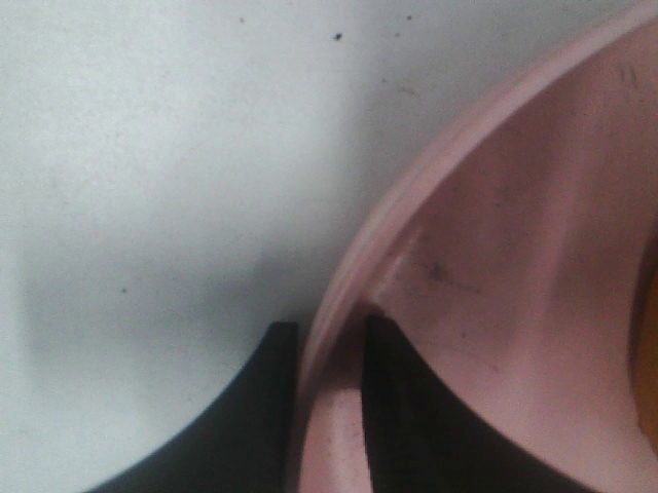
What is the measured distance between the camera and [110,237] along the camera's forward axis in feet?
0.37

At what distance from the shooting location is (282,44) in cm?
10.4

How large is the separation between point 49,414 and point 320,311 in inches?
2.73

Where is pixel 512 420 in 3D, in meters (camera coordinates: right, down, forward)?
(0.048, 0.051, 0.136)

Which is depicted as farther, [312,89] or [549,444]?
[549,444]

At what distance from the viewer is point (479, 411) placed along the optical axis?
0.438 feet

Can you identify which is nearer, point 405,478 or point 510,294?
point 405,478

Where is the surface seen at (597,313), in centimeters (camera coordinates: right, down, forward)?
(6.8, 2.2, 13.0)

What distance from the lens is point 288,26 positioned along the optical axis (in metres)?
0.10

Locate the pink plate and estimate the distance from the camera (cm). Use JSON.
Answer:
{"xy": [494, 258], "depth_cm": 12.2}

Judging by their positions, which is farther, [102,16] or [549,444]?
[549,444]

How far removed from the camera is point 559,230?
12.2 cm

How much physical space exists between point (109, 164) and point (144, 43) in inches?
1.01

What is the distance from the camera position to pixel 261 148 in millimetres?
110

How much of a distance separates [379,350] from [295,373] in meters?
0.02

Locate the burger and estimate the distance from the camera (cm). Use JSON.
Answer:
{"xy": [650, 350], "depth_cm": 12.8}

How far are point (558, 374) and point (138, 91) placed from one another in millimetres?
122

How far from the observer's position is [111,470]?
0.13m

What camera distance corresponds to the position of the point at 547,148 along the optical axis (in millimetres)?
114
